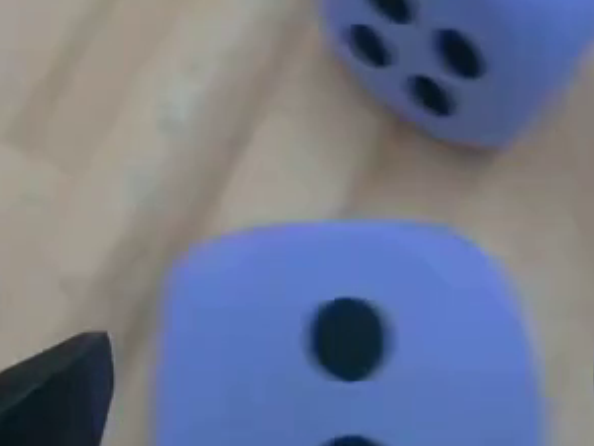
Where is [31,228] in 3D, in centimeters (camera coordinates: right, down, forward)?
(-8.8, 0.2, 21.6)

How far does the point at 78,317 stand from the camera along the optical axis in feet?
0.680

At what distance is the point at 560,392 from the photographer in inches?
8.04

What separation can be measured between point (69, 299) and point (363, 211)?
0.100 metres

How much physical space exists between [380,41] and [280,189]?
0.188 feet

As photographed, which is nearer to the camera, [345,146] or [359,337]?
[359,337]

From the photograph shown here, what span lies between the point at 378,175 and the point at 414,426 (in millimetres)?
116

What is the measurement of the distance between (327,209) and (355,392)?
0.103 m

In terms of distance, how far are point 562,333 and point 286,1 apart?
0.495ft

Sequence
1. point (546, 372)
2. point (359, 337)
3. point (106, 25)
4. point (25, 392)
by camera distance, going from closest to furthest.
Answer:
point (25, 392) → point (359, 337) → point (546, 372) → point (106, 25)

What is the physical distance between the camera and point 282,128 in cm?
22.9

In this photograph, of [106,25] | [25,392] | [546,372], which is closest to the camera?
[25,392]

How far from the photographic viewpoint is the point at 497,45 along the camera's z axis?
16.8 centimetres

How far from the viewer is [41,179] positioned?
0.221 meters

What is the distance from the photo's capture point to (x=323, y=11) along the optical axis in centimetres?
21.0

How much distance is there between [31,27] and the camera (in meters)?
0.238

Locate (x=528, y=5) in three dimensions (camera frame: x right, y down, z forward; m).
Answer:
(0.055, -0.052, 0.158)

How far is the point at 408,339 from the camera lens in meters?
0.128

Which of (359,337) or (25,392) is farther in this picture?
(359,337)

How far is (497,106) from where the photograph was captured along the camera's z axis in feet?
0.622

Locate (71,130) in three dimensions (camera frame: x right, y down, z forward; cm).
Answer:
(-7.8, -3.2, 22.6)

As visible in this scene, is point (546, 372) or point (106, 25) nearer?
point (546, 372)
